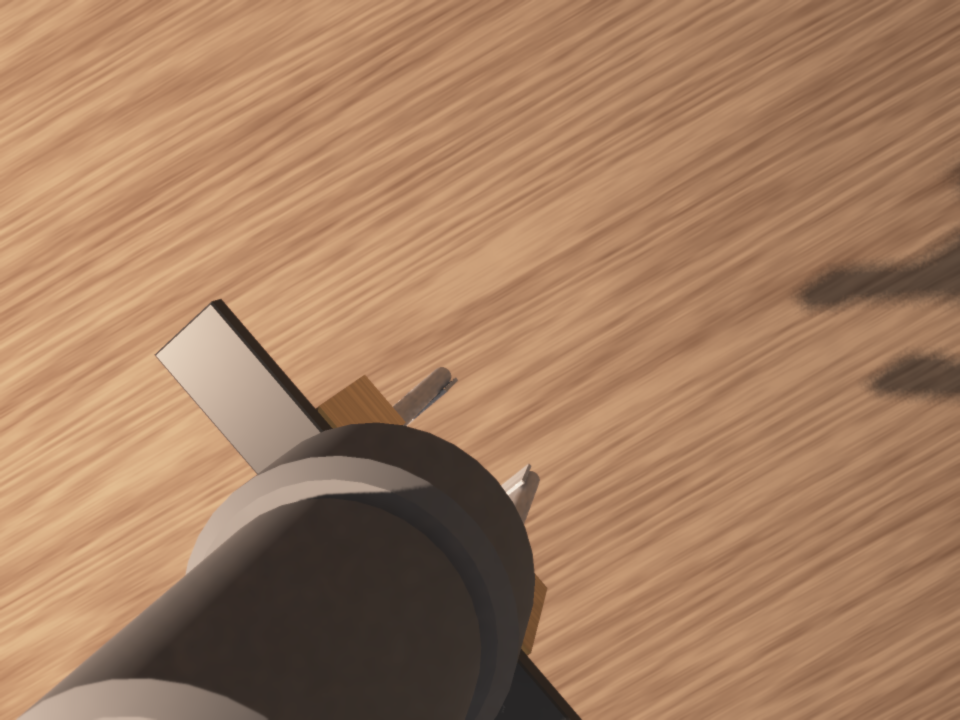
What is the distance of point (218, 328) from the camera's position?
222 millimetres

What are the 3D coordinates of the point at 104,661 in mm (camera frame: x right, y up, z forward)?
(-45, -36, 126)

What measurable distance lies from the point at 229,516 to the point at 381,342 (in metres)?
0.375

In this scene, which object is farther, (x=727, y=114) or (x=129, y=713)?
(x=727, y=114)

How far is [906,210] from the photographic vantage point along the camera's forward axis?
1.832ft

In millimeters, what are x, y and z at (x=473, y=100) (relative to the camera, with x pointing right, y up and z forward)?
(-3, 139, 561)

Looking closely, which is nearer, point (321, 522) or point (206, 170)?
point (321, 522)

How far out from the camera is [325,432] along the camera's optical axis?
216 millimetres

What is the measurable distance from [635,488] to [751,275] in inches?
5.12

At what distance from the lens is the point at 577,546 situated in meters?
0.567

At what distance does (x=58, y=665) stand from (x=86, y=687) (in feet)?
1.667

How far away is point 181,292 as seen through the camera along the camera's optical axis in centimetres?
56.7

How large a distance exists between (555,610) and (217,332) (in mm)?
386

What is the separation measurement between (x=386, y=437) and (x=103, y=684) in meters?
0.092

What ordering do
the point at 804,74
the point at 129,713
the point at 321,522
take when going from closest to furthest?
the point at 129,713
the point at 321,522
the point at 804,74

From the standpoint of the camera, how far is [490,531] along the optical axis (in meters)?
0.192

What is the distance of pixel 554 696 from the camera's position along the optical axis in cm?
22.6

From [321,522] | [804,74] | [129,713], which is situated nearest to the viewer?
[129,713]

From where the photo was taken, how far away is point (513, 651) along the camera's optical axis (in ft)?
0.624

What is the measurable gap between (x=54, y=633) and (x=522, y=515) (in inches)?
15.20

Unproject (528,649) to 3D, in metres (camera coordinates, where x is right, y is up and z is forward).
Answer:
(0.011, -0.064, 0.231)

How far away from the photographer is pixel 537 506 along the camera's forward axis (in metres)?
0.567

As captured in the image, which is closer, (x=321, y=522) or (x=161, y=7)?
(x=321, y=522)
